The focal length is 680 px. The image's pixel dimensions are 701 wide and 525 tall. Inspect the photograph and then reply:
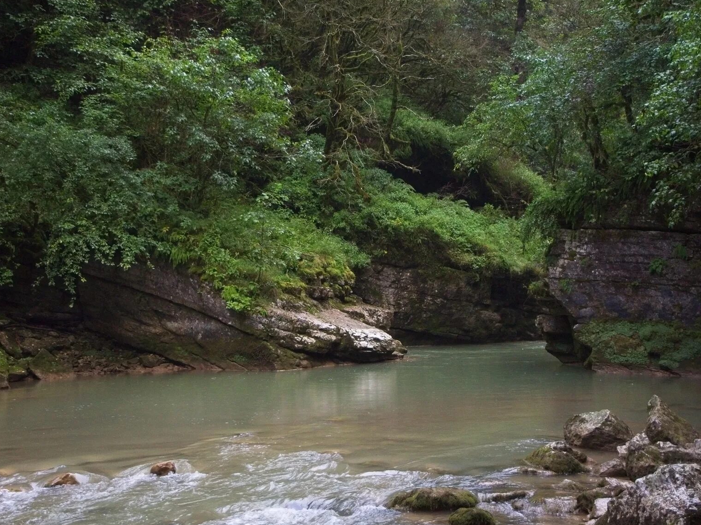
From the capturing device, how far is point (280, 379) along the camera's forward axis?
44.8 feet

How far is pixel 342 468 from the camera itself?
6.74 metres

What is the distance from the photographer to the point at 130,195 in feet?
48.9

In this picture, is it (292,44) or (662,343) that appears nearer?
(662,343)

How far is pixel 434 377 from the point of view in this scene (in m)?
13.6

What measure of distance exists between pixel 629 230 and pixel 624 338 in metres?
2.31

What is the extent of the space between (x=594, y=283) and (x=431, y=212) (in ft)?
23.6

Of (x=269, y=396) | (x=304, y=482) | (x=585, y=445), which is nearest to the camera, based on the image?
(x=304, y=482)

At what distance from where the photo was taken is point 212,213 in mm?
16947

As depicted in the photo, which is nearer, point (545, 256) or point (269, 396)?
point (269, 396)

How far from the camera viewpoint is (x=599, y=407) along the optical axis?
9.96m

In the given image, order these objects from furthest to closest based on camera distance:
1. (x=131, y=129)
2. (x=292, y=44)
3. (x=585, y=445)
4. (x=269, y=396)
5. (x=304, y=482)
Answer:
(x=292, y=44)
(x=131, y=129)
(x=269, y=396)
(x=585, y=445)
(x=304, y=482)

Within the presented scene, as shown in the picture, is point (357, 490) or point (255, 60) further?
point (255, 60)

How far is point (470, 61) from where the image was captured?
2641 cm

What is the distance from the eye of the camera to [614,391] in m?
11.5

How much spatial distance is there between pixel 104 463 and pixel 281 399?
4.34m

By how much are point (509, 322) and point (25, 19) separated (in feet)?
56.5

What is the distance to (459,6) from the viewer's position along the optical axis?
27762 millimetres

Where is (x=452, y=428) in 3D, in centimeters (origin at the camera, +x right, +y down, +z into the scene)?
(128, 209, 859)

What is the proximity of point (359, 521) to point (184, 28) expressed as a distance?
20.2m

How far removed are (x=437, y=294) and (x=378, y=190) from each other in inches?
155

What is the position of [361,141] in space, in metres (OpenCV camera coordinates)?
(0.37, -4.27, 24.12)

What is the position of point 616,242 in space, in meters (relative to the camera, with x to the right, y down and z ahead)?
(5.75, -0.42, 14.78)
